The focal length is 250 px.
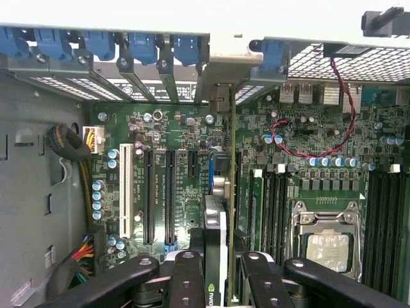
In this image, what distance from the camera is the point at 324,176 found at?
0.251 meters

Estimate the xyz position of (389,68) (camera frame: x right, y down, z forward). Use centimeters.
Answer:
(12.9, -6.2, 17.3)

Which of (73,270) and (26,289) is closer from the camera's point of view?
(26,289)

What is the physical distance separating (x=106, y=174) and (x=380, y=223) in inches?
11.00

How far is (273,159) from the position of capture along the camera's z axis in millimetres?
244

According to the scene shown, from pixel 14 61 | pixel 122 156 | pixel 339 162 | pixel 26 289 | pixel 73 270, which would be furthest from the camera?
pixel 339 162

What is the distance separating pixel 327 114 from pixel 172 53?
18.1 centimetres

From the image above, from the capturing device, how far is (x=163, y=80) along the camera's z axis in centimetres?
14.5

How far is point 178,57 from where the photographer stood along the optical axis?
12.2 centimetres

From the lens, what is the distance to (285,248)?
25.2cm

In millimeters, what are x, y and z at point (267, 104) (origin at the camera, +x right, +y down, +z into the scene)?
(61, -50, 241)

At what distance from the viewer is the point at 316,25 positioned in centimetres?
9.2

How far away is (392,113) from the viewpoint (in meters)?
0.253

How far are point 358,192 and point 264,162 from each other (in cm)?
10.4

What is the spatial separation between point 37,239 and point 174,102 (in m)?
0.150

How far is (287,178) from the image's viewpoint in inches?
9.70

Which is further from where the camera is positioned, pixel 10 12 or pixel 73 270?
pixel 73 270

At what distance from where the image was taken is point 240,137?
9.61 inches

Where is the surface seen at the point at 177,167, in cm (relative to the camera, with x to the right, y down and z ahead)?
(-2.6, 1.0, 24.2)

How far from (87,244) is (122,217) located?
0.117 feet

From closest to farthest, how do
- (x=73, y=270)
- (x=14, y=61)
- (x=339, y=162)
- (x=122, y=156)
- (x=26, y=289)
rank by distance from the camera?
(x=14, y=61) → (x=26, y=289) → (x=73, y=270) → (x=122, y=156) → (x=339, y=162)

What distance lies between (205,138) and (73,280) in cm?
16.3

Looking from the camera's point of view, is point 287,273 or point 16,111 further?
point 16,111
